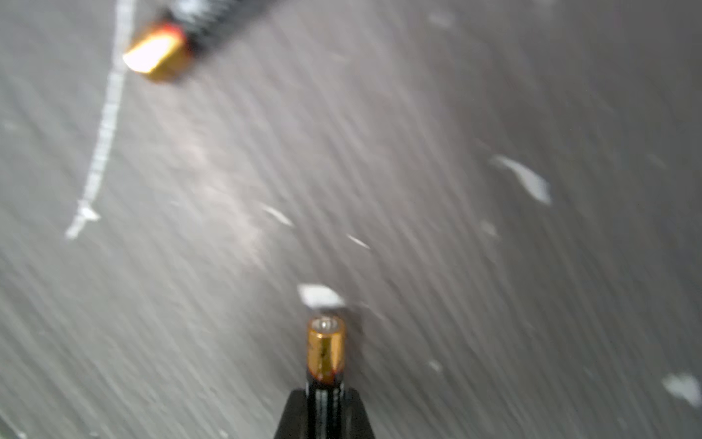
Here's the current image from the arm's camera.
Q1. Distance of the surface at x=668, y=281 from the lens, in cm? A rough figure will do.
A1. Approximately 9 centimetres

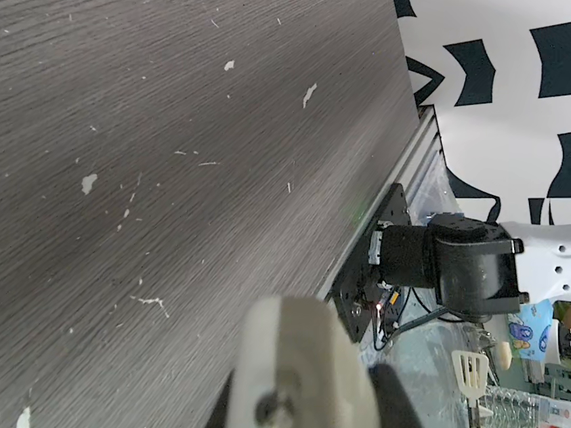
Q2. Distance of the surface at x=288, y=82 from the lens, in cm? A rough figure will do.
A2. Approximately 40 centimetres

